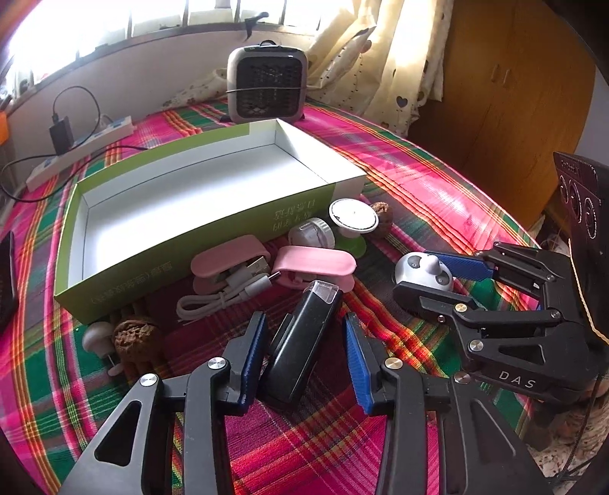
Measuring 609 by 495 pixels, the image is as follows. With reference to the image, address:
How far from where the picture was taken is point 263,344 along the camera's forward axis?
0.328 ft

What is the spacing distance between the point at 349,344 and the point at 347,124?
0.40m

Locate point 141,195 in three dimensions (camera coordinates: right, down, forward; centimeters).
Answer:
(-15.8, -6.2, 18.1)

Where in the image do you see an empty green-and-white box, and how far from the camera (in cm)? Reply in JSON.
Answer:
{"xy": [182, 244], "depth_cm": 11.7}

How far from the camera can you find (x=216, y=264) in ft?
0.40

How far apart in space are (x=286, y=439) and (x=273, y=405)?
26mm

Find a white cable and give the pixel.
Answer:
(254, 287)

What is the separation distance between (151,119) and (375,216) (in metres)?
0.49

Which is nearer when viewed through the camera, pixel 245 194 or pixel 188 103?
pixel 245 194

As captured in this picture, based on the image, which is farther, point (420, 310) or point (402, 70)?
point (402, 70)

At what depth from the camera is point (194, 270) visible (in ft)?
0.38

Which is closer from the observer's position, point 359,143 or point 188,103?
point 359,143

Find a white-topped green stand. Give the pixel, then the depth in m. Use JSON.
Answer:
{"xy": [352, 219], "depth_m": 0.146}

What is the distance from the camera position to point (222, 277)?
0.13m

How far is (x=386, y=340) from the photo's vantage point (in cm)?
12.8

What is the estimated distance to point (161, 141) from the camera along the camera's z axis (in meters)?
0.27

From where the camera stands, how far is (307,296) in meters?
0.11

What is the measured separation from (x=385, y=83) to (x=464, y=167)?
47.7 centimetres

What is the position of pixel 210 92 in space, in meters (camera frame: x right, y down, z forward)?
(-0.214, -0.380, 0.405)

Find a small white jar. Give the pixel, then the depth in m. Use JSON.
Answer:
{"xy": [310, 234], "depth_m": 0.142}

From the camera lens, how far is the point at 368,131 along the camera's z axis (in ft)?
1.21
